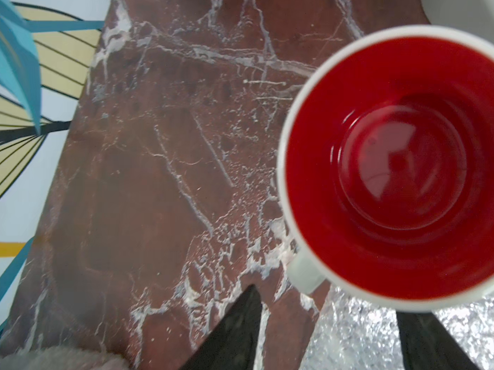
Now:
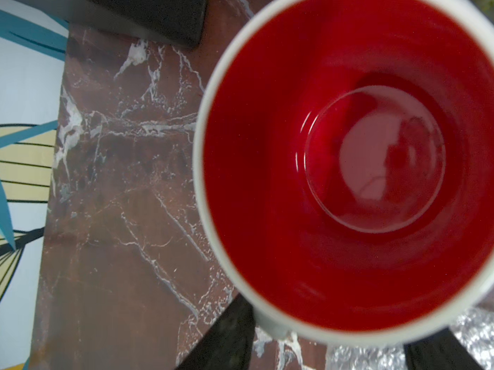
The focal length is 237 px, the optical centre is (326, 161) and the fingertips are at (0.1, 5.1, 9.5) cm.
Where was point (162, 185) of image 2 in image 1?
[203, 108]
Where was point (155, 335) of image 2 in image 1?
[166, 242]
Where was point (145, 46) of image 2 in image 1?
out of view
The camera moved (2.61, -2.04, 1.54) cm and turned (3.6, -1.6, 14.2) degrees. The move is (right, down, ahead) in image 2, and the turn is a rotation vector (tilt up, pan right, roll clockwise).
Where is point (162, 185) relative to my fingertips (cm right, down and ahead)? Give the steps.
Match in image 1: (203, 108)
Lens distortion: small
Corrected for the turn = (203, 108) rotated by (-3.6, 1.6, -14.2) degrees = (205, 154)
Parallax in x = 205 − 162 = 43 px
Pixels from centre = 205 − 326 = -121 px
Depth = (focal length × move right − pixels from centre × move ahead) ÷ parallax = (237 × 2.61 − (-121) × 1.54) ÷ 43 = (618.57 − (-186.34)) ÷ 43 = 804.91 ÷ 43 = 18.7 cm
Right of the camera ≈ -12.9 cm
Down from the camera ≈ 1.7 cm
Offset = (right, down, depth) − fingertips = (-12.9, 1.7, 18.7) − (0.1, 5.1, 9.5) = (-13.0, -3.4, 9.2) cm
Would closing now pinch that exact spot? no
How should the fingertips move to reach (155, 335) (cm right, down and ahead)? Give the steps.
Match in image 1: (166, 242)
Lens distortion: small
Corrected for the turn = (166, 242) rotated by (-3.6, 1.6, -14.2) degrees = (198, 294)
Parallax in x = 198 − 155 = 43 px
Pixels from centre = 198 − 326 = -128 px
Depth = (focal length × move right − pixels from centre × move ahead) ÷ parallax = (237 × 2.61 − (-128) × 1.54) ÷ 43 = (618.57 − (-197.12)) ÷ 43 = 815.69 ÷ 43 = 19.0 cm
Right of the camera ≈ -13.8 cm
Down from the camera ≈ 13.0 cm
Offset = (right, down, depth) − fingertips = (-13.8, 13.0, 19.0) − (0.1, 5.1, 9.5) = (-13.9, 7.9, 9.5) cm
Would closing now pinch that exact spot? no
